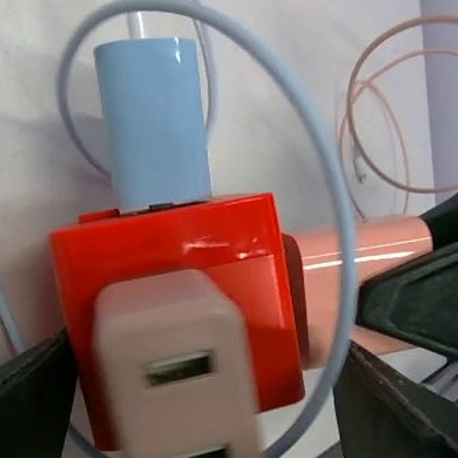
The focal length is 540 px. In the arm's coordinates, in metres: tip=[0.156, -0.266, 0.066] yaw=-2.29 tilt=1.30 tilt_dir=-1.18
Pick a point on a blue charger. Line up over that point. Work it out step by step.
Blue charger: pixel (150, 116)
Going straight down, the gripper lands at: (206, 348)
Error right in the picture ~ -0.030 m
Error up in the picture ~ 0.055 m
Picture right, in the arm's axes = (cos(yaw), sin(yaw)) = (cos(-2.29), sin(-2.29)) = (-0.659, -0.752)
Picture up, in the arm's axes = (-sin(yaw), cos(yaw)) = (0.752, -0.659)
Move = error right * picture right + error up * picture up = -0.030 * (-0.659, -0.752) + 0.055 * (0.752, -0.659) = (0.061, -0.014) m
Target = tip + move = (0.156, -0.266) + (0.061, -0.014) = (0.217, -0.280) m
Length of the move = sqrt(0.061**2 + (-0.014)**2) = 0.063 m
Lined up to begin with (within 0.02 m)? 0.063 >= 0.02, so no
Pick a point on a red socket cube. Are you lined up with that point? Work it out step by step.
Red socket cube: pixel (264, 315)
Going straight down, the gripper lands at: (206, 348)
Error right in the picture ~ -0.011 m, ignoring height (the point only appears right of the landing spot because of the viewpoint)
Error up in the picture ~ 0.006 m
Picture right, in the arm's axes = (cos(yaw), sin(yaw)) = (cos(-2.29), sin(-2.29)) = (-0.659, -0.752)
Picture up, in the arm's axes = (-sin(yaw), cos(yaw)) = (0.752, -0.659)
Move = error right * picture right + error up * picture up = -0.011 * (-0.659, -0.752) + 0.006 * (0.752, -0.659) = (0.012, 0.004) m
Target = tip + move = (0.156, -0.266) + (0.012, 0.004) = (0.168, -0.262) m
Length of the move = sqrt(0.012**2 + 0.004**2) = 0.013 m
Lined up (within 0.02 m)? 0.013 < 0.02, so yes
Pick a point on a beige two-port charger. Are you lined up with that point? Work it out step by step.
Beige two-port charger: pixel (182, 411)
Going straight down, the gripper lands at: (206, 348)
Error right in the picture ~ -0.042 m
Error up in the picture ~ -0.014 m
Picture right, in the arm's axes = (cos(yaw), sin(yaw)) = (cos(-2.29), sin(-2.29)) = (-0.659, -0.752)
Picture up, in the arm's axes = (-sin(yaw), cos(yaw)) = (0.752, -0.659)
Move = error right * picture right + error up * picture up = -0.042 * (-0.659, -0.752) + (-0.014) * (0.752, -0.659) = (0.017, 0.041) m
Target = tip + move = (0.156, -0.266) + (0.017, 0.041) = (0.173, -0.225) m
Length of the move = sqrt(0.017**2 + 0.041**2) = 0.044 m
Lined up (within 0.02 m)? 0.044 >= 0.02, so no
